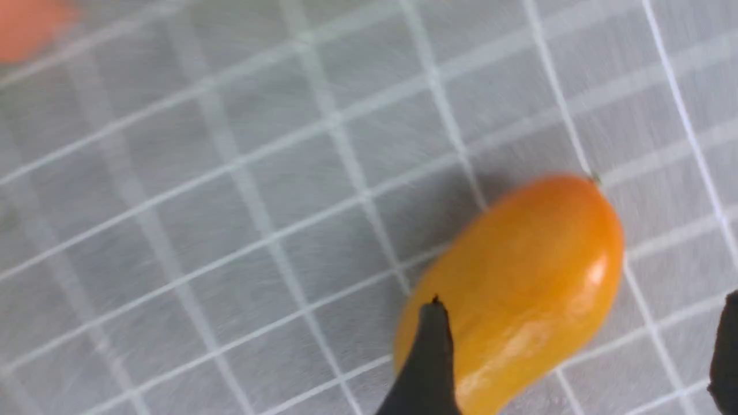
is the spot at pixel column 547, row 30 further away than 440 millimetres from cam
No.
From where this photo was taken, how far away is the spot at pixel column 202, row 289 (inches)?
Approx. 10.3 inches.
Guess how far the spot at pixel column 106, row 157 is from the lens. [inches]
Approx. 9.9 inches.
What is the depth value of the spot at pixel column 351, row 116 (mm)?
Approx. 244 millimetres.
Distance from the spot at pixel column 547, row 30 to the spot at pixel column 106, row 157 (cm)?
Approx. 21.4 centimetres.
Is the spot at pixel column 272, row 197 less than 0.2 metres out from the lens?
No.
